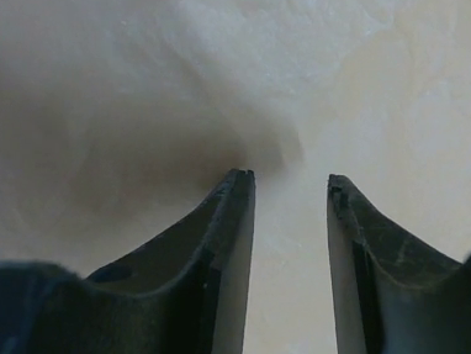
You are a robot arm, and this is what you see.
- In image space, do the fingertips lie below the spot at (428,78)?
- Yes.
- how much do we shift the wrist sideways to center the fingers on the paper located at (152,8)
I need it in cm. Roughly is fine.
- It comes to 3 centimetres to the left.
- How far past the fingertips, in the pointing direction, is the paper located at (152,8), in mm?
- Approximately 14 millimetres.
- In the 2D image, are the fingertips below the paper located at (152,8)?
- Yes.
